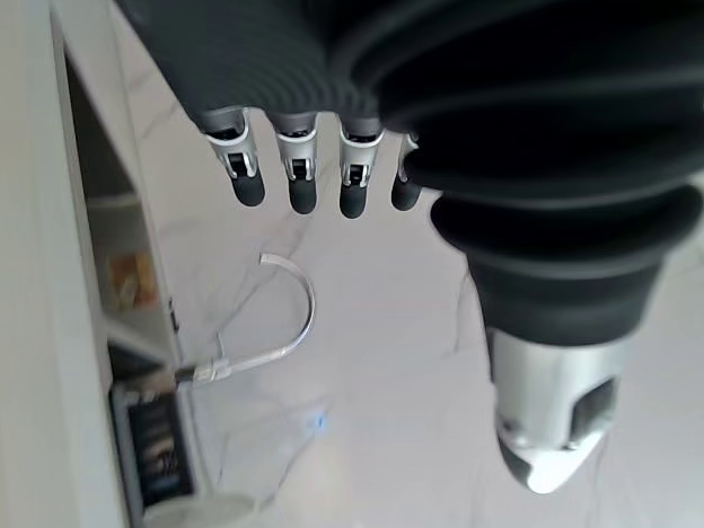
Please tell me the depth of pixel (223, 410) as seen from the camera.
74.3 centimetres.
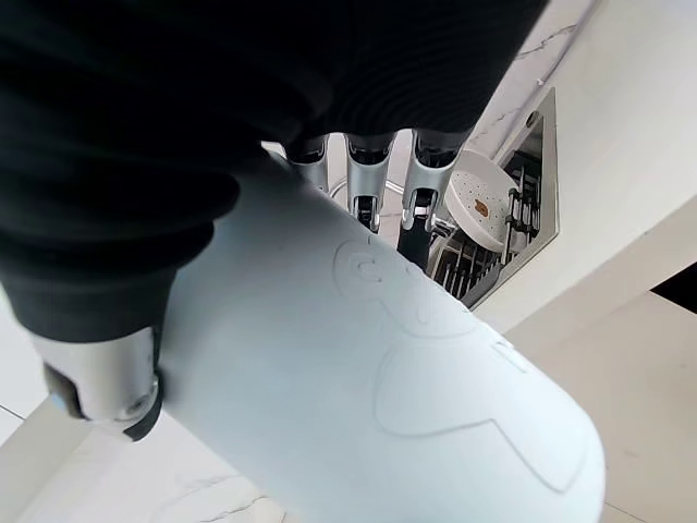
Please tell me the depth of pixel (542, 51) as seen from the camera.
62.3 centimetres.
